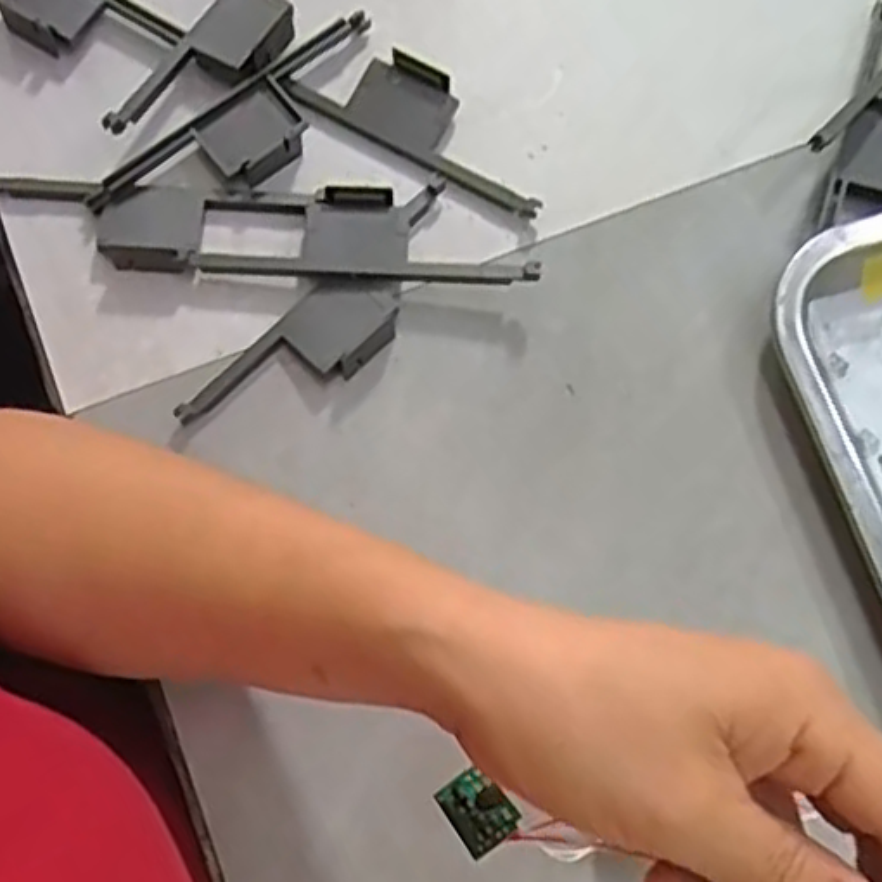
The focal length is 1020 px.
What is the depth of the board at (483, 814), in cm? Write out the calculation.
Edge pixels: (453, 777), (503, 843)
Actual span ≈ 2.5 cm
Span in the image = √((503 − 453)² + (843 − 777)²) = 83 px
Depth = focal length × actual span ÷ span in the image = 1020 × 2.5 ÷ 83 = 30.7 cm
